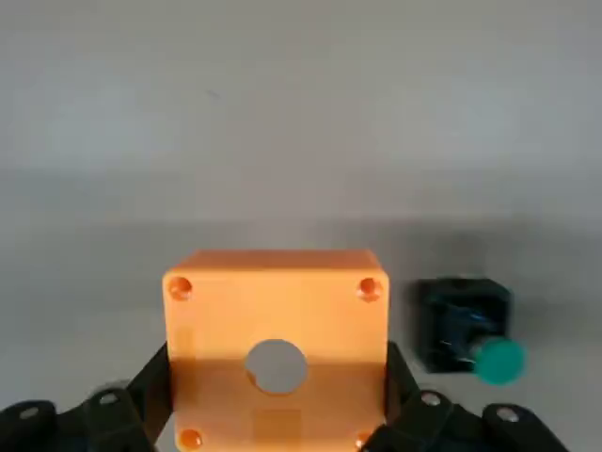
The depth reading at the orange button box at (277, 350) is thirty-four centimetres.
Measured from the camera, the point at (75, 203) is thirty-one centimetres away.
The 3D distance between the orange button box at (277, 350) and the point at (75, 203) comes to twenty-two centimetres.
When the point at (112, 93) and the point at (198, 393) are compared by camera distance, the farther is the point at (112, 93).
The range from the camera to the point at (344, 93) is thirty centimetres.
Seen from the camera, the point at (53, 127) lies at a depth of thirty centimetres.
